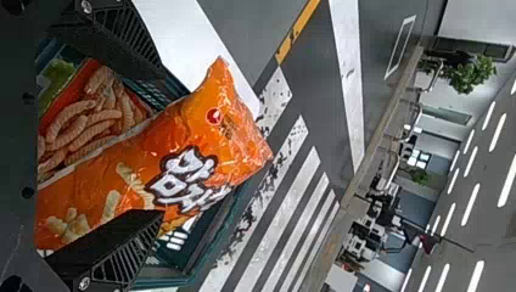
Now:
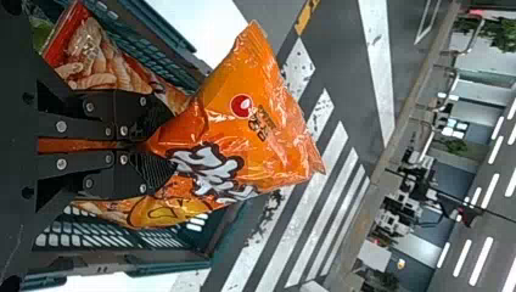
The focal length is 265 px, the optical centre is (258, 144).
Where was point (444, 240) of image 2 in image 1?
[407, 266]
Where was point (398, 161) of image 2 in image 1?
[366, 187]
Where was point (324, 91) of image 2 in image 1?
[299, 117]
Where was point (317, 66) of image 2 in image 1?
[293, 93]
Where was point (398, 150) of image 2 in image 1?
[367, 176]
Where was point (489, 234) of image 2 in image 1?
[447, 261]
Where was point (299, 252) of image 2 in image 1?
[268, 275]
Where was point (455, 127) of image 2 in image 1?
[419, 157]
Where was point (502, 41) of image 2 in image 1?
[457, 84]
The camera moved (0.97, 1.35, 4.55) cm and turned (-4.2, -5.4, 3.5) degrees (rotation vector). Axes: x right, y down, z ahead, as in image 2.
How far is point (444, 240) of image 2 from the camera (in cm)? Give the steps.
Same point in image 1: (407, 266)
Lens distortion: small
Without the rotation = (407, 266) rotated by (4.2, 5.4, -3.5) degrees = (444, 240)
Parallax in x = 444 - 444 = 0 px, too small to triangulate
Estimated depth ≈ 1167.2 cm
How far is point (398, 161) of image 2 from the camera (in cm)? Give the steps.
Same point in image 1: (366, 187)
Lens distortion: small
Without the rotation = (366, 187) rotated by (4.2, 5.4, -3.5) degrees = (397, 161)
Parallax in x = 397 - 398 = -1 px, too small to triangulate
Estimated depth ≈ 631.4 cm
